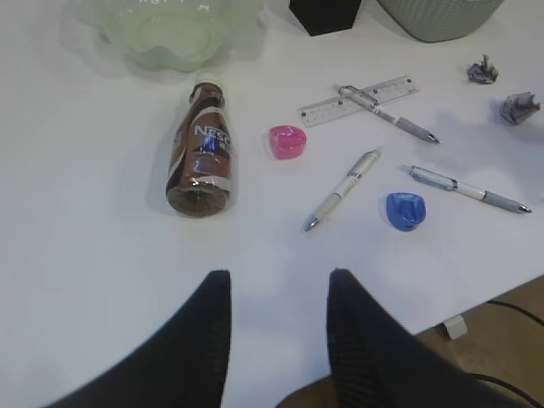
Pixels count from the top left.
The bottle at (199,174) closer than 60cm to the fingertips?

yes

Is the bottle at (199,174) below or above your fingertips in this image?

above

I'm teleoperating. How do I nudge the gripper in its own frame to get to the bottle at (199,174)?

left 6.8cm, down 4.6cm, forward 24.7cm

